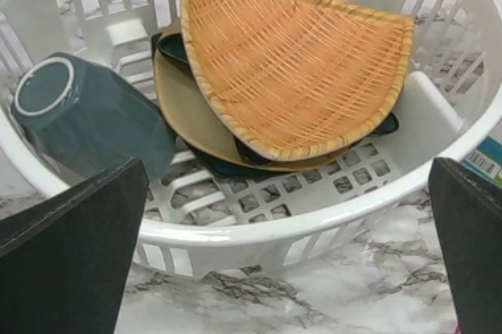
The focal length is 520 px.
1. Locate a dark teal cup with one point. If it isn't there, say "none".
(85, 114)
